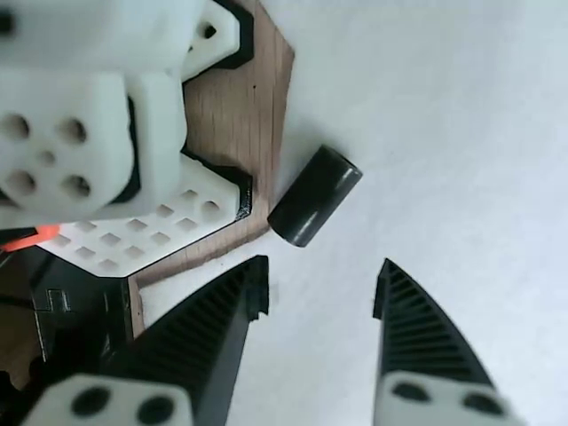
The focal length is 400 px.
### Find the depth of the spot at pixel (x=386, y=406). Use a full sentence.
The z-distance from the camera to the spot at pixel (x=386, y=406) is 7.3 cm.

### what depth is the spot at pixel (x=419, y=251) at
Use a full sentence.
The spot at pixel (x=419, y=251) is at a depth of 15.7 cm.

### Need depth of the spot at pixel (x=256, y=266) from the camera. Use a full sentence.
Seen from the camera, the spot at pixel (x=256, y=266) lies at a depth of 13.0 cm.

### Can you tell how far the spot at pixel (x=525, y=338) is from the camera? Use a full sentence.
The distance between the lens and the spot at pixel (x=525, y=338) is 17.0 cm.

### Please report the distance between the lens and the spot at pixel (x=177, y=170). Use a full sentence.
The spot at pixel (x=177, y=170) appears at a camera distance of 10.3 cm.

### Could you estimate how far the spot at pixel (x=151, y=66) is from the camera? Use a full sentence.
The z-distance from the camera to the spot at pixel (x=151, y=66) is 8.9 cm.

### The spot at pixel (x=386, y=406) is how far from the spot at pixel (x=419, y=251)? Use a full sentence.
In the real scene, the spot at pixel (x=419, y=251) and the spot at pixel (x=386, y=406) are separated by 9.3 cm, point to point.

